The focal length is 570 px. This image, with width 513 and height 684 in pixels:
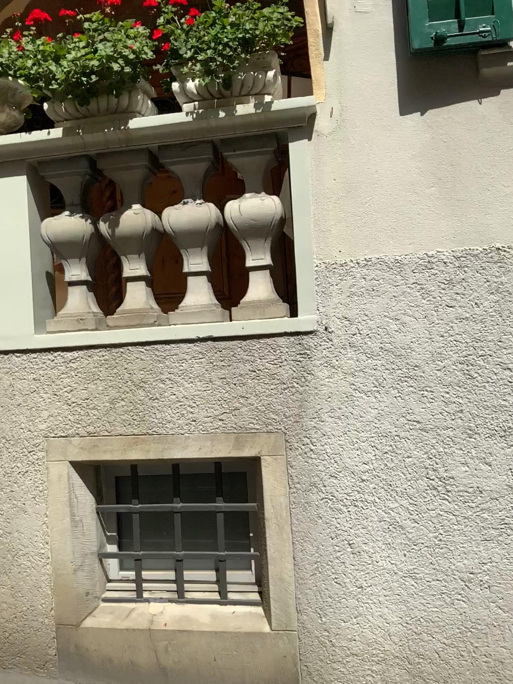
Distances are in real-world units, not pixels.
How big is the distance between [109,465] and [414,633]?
1.44 meters

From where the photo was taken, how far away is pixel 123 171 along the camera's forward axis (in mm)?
2482

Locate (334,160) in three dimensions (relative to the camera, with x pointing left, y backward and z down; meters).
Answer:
(-0.31, -2.30, -0.73)

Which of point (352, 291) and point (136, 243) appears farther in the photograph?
point (136, 243)

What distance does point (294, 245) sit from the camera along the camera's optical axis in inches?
92.1

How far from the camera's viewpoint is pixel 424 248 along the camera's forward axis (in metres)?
2.24

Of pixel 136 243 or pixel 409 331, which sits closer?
pixel 409 331

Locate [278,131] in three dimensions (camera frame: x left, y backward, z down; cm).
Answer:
(-8, -233, -85)

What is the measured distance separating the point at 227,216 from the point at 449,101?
98cm

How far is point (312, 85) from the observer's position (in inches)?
91.8

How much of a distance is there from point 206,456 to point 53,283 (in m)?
1.04

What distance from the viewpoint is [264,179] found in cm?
245

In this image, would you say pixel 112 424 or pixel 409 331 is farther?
pixel 112 424

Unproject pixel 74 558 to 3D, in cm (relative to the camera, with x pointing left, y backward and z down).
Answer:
(79, -246, 94)

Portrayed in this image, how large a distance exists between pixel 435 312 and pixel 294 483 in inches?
34.7

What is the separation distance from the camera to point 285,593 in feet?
7.54

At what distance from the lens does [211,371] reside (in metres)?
2.38

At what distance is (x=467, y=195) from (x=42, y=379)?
6.30ft

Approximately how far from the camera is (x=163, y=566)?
258 cm

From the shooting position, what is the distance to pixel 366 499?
7.40 ft

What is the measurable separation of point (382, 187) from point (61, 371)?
1.55 metres
